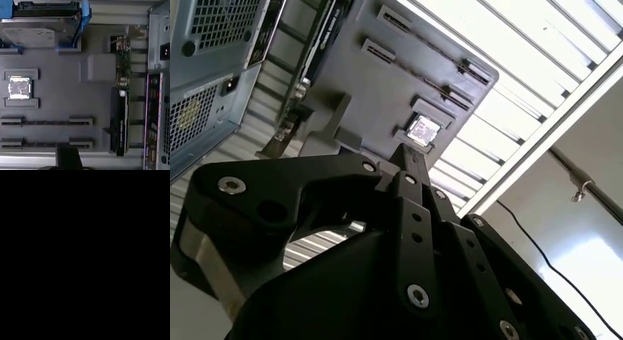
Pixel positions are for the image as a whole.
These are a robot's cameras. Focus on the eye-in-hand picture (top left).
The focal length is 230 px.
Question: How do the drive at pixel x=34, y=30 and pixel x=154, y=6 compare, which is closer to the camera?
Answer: The drive at pixel x=34, y=30

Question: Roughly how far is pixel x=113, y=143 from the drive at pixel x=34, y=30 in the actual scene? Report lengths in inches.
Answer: 7.5 inches

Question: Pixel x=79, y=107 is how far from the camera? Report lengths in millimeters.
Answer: 372 millimeters

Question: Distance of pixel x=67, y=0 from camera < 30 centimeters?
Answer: Nope

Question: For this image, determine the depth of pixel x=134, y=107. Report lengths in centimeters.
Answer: 39.4 centimeters

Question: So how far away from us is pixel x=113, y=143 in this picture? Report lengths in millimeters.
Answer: 331 millimeters

